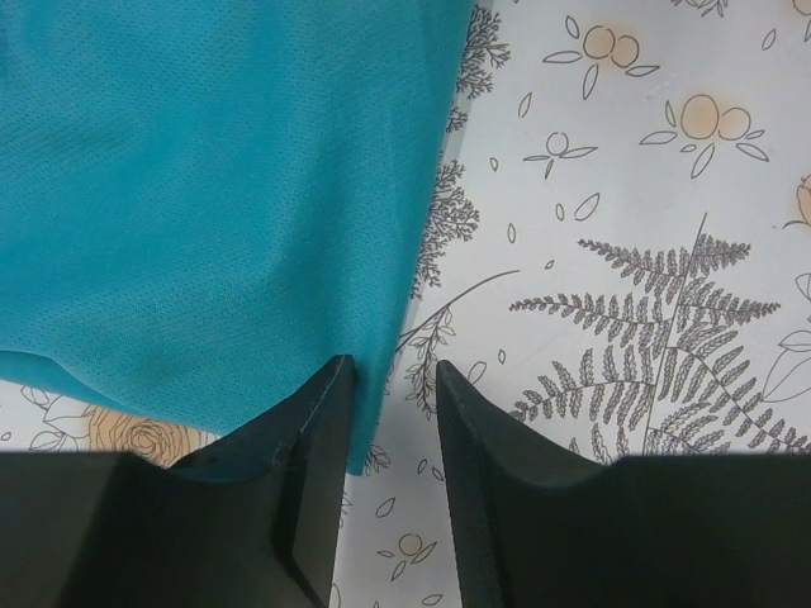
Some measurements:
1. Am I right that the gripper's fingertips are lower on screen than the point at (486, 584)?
No.
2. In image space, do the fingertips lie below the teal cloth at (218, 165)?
Yes.
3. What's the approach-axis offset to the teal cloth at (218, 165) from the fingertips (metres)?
0.041
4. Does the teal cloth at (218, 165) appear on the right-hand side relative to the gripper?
No.
